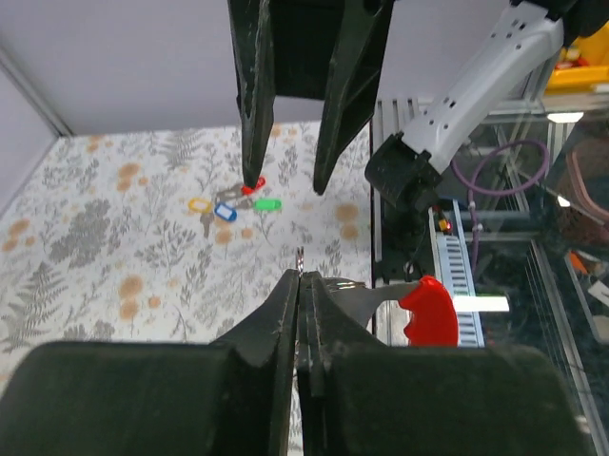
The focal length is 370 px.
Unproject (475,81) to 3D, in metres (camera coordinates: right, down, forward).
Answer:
(0.192, -0.173, 0.419)

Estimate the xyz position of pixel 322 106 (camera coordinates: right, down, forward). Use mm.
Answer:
(32, -264, 774)

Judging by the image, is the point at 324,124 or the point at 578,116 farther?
the point at 578,116

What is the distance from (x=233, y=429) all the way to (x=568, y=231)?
2.044 ft

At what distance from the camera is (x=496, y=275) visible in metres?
0.500

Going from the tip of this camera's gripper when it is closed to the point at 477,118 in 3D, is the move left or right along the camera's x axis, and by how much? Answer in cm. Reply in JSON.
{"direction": "right", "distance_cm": 20.4}

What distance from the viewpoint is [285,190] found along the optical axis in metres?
0.647

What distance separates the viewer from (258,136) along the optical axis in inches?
6.41

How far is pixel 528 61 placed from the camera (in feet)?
1.326

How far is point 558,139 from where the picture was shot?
0.637 m

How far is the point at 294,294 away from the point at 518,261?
19.40 inches

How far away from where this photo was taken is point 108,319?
0.542 meters

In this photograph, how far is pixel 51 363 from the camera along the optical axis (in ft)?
0.106

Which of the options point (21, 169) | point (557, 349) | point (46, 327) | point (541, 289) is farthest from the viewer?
point (21, 169)

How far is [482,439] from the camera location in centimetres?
2.9

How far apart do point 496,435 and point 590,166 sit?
72.8 cm

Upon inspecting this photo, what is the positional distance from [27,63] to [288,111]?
1.795ft

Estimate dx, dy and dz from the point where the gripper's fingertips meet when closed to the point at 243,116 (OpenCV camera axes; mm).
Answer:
(-24, -69, 11)

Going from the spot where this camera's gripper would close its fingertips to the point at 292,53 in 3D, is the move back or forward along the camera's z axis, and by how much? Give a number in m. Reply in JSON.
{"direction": "forward", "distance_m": 0.047}

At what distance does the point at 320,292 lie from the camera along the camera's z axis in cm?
11.4

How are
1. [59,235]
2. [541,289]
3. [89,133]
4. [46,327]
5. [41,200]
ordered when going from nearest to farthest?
1. [541,289]
2. [46,327]
3. [59,235]
4. [41,200]
5. [89,133]

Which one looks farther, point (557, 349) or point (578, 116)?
point (578, 116)

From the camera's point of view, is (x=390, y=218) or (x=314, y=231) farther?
(x=314, y=231)

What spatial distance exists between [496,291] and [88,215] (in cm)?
69.2

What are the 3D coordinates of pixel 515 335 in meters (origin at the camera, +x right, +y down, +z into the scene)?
(0.255, 0.126, 0.449)

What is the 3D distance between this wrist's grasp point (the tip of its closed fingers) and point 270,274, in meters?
0.407

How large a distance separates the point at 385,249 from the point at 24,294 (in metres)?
0.579
